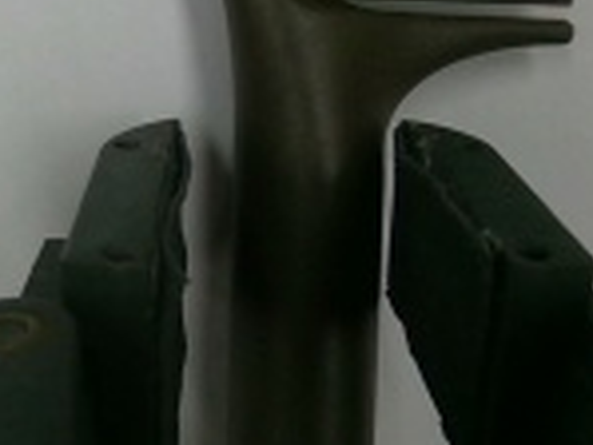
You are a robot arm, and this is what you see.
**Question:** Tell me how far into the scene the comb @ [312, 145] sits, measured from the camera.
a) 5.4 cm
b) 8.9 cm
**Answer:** b)

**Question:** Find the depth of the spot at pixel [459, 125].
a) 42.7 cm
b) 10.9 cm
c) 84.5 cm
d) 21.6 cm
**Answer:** b)

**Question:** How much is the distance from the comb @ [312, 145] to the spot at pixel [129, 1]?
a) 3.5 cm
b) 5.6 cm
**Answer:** a)

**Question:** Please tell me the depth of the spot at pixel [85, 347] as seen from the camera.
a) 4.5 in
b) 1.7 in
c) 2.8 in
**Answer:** c)

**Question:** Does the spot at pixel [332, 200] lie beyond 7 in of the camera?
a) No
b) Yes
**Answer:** a)

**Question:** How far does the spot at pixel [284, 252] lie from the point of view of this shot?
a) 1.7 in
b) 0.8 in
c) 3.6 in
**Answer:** c)

